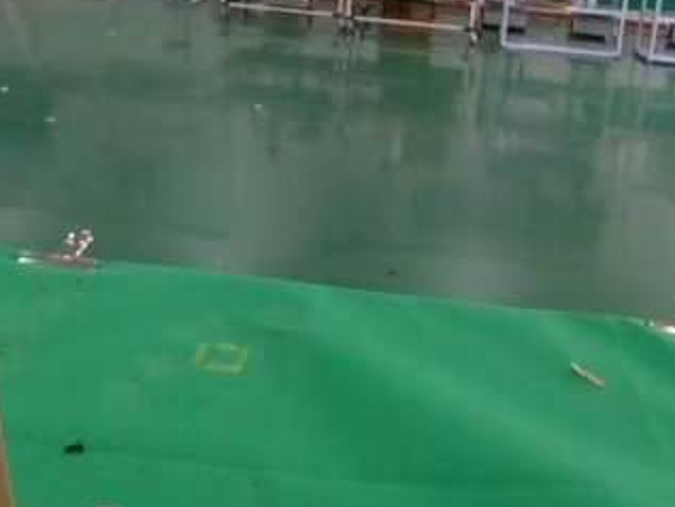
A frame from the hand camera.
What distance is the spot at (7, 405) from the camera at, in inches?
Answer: 23.6 in.
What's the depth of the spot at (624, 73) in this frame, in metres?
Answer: 5.003 m.
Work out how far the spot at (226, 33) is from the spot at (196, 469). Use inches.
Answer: 203.6 in.
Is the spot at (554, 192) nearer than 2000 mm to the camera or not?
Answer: Nope.
